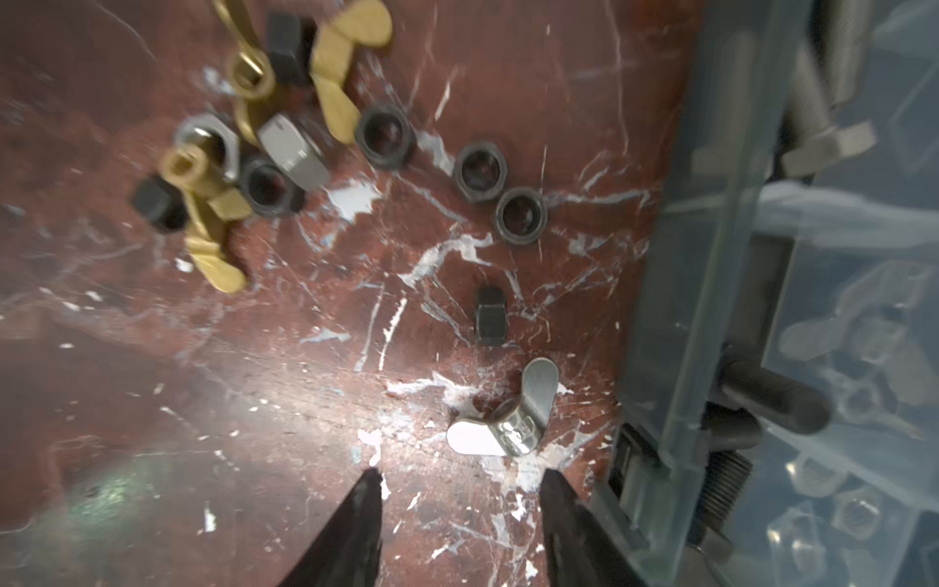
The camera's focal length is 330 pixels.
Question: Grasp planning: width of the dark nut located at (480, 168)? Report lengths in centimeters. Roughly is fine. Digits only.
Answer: 2

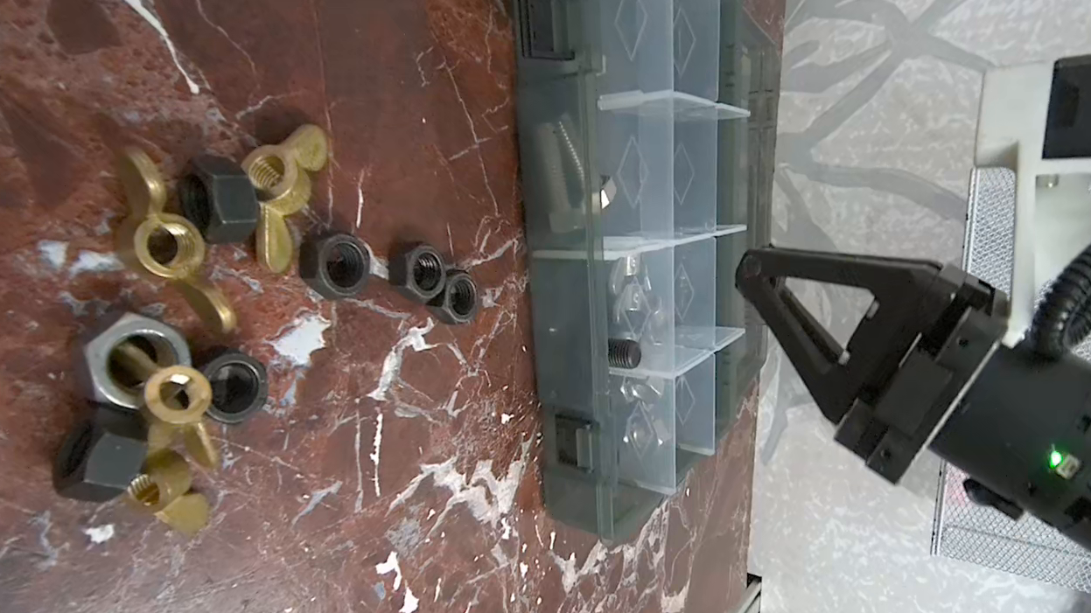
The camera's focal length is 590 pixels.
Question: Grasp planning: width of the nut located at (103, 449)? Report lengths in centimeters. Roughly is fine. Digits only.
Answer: 2

